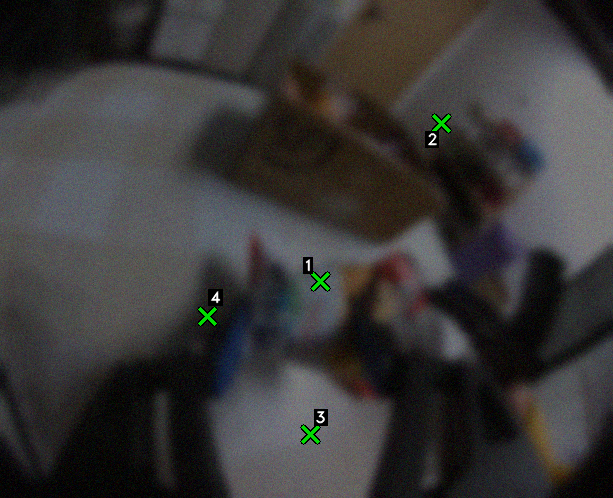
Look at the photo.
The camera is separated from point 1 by 11.2 centimetres.
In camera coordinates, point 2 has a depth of 190.5 centimetres.
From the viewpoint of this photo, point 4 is 16.8 centimetres away.
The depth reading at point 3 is 14.9 centimetres.
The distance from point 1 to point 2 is 262.9 centimetres.
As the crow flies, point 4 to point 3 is 13.3 centimetres.
